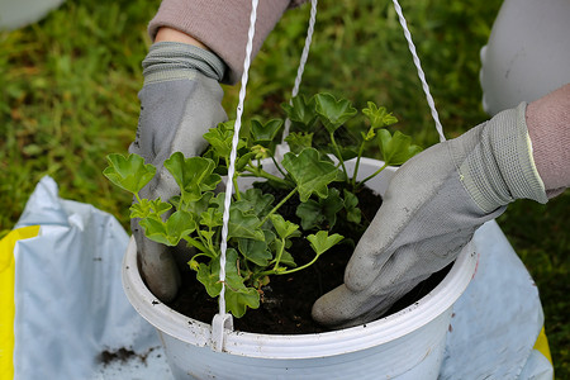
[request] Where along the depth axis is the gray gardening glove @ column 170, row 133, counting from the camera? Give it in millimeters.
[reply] Estimated at 826 millimeters.
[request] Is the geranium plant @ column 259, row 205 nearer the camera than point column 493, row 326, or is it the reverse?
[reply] The geranium plant @ column 259, row 205 is closest.
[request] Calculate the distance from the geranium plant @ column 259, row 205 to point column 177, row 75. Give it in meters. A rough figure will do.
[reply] Roughly 0.13 meters in a straight line.
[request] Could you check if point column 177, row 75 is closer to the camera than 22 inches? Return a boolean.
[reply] false
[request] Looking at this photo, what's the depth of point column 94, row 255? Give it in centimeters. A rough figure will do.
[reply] I'd estimate 104 centimeters.
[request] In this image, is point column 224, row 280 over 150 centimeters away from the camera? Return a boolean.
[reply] false
